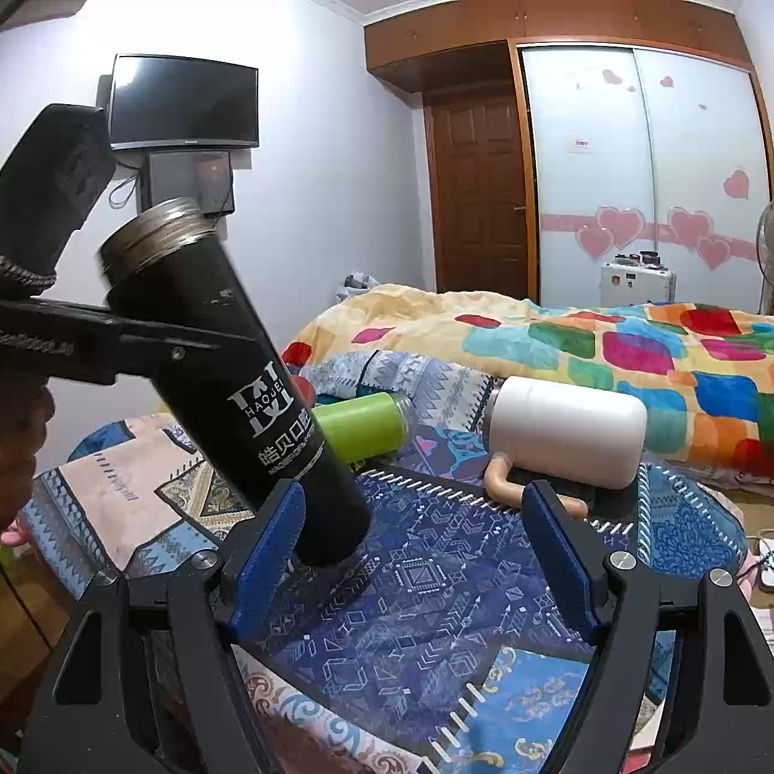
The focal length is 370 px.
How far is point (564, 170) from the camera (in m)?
1.686
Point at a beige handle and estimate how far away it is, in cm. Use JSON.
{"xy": [507, 485], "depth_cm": 29.3}
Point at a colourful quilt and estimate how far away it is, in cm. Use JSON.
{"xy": [630, 358], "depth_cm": 65.1}
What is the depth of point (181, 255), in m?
0.115
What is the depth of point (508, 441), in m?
0.306
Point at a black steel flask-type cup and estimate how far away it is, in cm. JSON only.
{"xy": [243, 381], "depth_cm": 14.8}
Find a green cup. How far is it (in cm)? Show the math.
Pixel: (362, 426)
Endpoints: (357, 397), (370, 460)
Size in the image = √((370 - 357)² + (460 - 397)²) = 64 px
True size ≈ 6.3 cm
Distance from the camera = focal length × true size / size in the image = 370 × 6.3 / 64 = 36.4 cm
